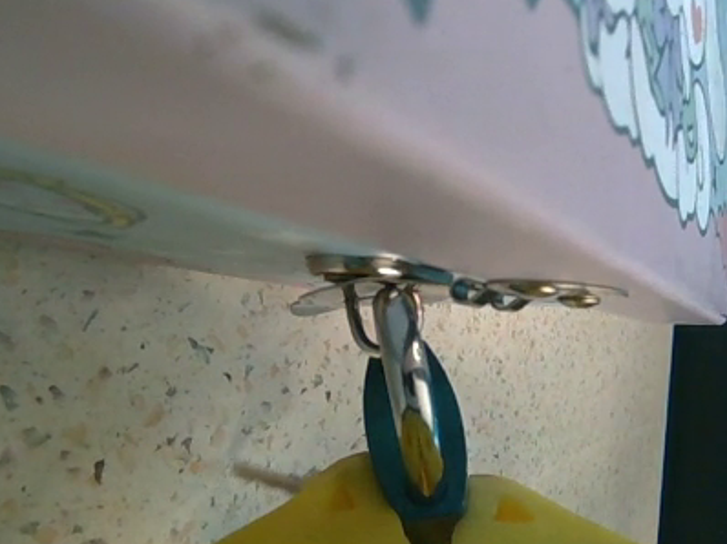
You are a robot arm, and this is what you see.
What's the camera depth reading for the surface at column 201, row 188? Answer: 2.2 in.
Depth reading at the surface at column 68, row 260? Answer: 4.2 in.
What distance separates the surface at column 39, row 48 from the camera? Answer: 1.5 in.
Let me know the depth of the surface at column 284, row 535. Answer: 2.9 in.
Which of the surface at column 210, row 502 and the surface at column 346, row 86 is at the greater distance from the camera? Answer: The surface at column 210, row 502.
